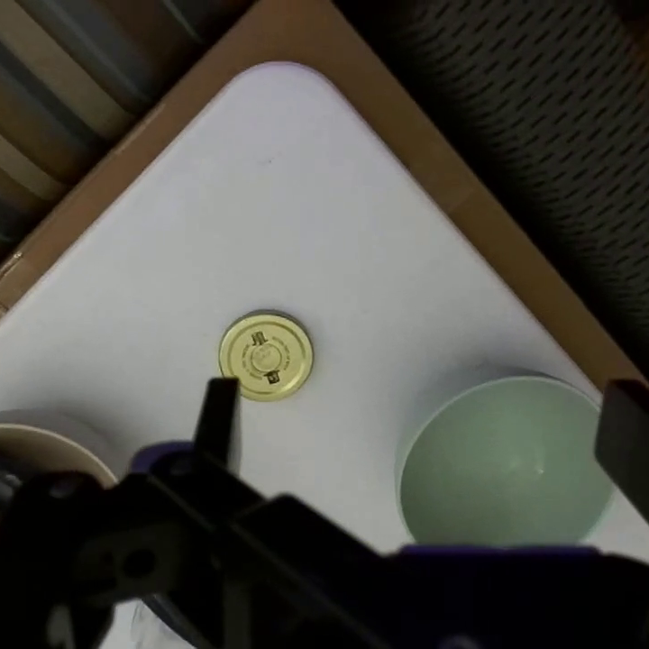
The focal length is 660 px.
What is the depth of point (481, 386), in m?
0.412
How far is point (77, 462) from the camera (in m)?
0.466
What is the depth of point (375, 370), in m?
0.478
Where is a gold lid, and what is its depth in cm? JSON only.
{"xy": [266, 345], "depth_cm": 45.6}
